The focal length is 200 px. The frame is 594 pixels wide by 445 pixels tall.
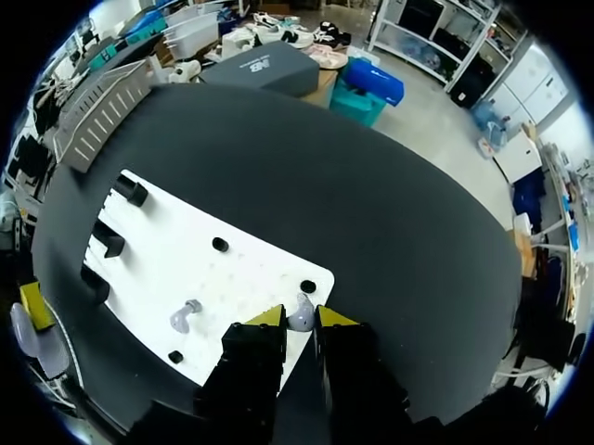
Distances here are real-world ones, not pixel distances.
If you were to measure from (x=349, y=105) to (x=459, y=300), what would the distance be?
0.975m

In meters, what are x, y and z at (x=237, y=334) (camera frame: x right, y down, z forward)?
(-0.031, 0.049, 0.081)

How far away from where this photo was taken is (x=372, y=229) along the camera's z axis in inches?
7.10

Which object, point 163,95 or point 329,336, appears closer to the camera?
point 329,336

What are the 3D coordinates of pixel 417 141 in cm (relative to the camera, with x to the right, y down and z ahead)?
(91.0, -71.9, 121.9)

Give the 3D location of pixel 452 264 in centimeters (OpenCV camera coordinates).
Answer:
(17.8, 3.7, 17.8)

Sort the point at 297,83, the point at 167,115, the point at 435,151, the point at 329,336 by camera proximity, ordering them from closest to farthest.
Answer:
the point at 329,336 → the point at 167,115 → the point at 297,83 → the point at 435,151

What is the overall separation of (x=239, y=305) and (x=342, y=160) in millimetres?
174

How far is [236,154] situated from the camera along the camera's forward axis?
0.191 m

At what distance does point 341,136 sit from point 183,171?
0.607 ft

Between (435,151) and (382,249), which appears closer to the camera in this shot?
(382,249)

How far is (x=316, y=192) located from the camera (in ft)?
0.608

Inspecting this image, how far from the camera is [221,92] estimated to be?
22.0cm

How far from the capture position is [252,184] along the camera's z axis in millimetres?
183

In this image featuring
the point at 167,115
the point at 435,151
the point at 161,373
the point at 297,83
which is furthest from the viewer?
the point at 435,151

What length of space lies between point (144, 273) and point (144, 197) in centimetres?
8.0

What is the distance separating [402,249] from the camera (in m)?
0.178

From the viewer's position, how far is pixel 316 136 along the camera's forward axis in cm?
20.3

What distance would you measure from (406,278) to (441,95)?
2.766 meters

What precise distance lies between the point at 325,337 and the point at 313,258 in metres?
0.092

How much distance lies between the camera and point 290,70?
418 millimetres

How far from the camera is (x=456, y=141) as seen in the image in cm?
128.2
